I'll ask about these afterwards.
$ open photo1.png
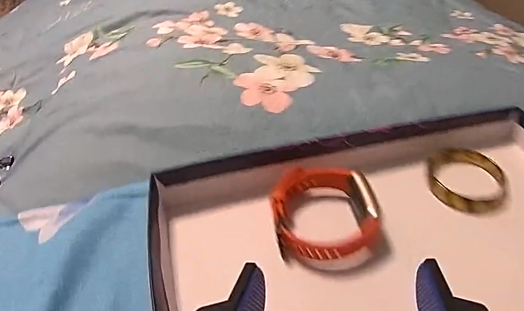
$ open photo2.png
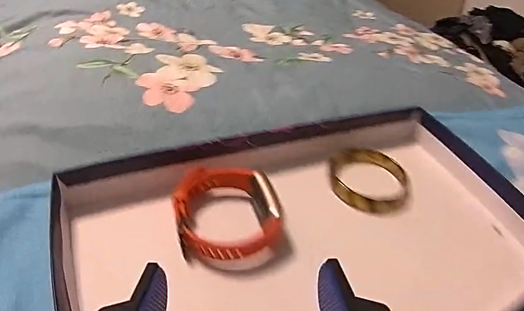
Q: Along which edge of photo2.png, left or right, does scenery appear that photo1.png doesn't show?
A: Right
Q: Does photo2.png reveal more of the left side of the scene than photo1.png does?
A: No
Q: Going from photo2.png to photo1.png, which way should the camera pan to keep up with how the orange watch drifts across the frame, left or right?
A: Right
